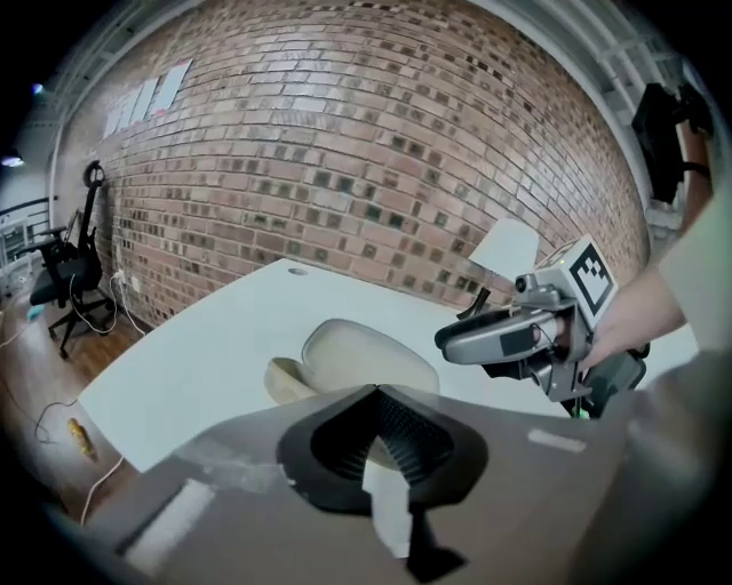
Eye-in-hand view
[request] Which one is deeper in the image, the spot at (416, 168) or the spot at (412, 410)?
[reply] spot at (416, 168)
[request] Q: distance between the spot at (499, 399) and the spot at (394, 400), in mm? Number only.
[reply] 299
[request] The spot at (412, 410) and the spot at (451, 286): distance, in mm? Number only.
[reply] 621
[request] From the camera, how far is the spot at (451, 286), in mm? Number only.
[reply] 618
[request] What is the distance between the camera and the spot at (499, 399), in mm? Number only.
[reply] 243
